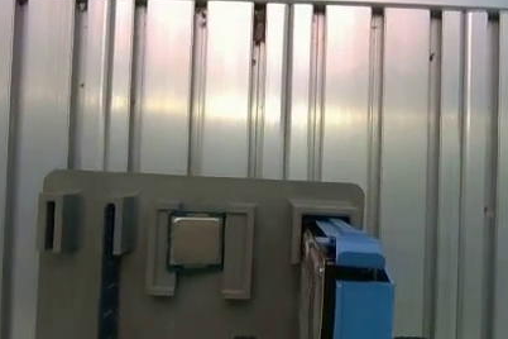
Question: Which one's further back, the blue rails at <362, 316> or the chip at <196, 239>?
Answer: the chip

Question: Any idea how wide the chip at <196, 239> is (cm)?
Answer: 3.2 centimeters

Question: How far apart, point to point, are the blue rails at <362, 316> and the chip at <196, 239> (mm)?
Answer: 163 millimeters

